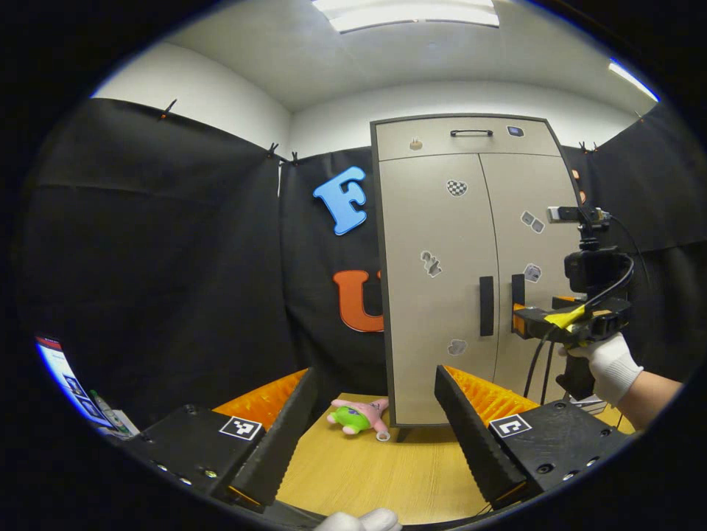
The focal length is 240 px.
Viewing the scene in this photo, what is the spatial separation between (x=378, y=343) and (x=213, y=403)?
742 millimetres

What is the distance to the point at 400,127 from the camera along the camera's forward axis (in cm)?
51.0

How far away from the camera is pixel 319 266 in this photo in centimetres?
102.7

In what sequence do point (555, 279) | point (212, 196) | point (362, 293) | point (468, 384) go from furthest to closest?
point (362, 293), point (212, 196), point (555, 279), point (468, 384)

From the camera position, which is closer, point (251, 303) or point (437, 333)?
point (437, 333)

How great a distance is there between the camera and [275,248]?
1004 mm

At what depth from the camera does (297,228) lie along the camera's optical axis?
41.61 inches

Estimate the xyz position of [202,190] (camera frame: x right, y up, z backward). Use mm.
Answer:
(-547, 298, -676)

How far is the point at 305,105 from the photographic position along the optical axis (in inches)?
58.52

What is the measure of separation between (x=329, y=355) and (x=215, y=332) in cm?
53.7

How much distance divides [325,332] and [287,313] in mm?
210

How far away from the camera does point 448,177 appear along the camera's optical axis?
1.549 feet

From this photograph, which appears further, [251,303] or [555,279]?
[251,303]

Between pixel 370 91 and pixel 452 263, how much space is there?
1671 mm

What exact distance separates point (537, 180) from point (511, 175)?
2.85 inches

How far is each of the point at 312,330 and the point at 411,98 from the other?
68.13 inches

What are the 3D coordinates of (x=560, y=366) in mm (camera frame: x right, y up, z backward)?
(509, -294, -366)

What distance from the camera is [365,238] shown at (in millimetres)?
977

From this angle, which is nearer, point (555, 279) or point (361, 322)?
point (555, 279)

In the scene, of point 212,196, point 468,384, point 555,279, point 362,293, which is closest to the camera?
point 468,384

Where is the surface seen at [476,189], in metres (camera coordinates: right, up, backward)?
(0.271, 0.196, -0.454)

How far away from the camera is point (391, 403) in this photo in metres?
0.51

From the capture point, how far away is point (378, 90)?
127.0 cm
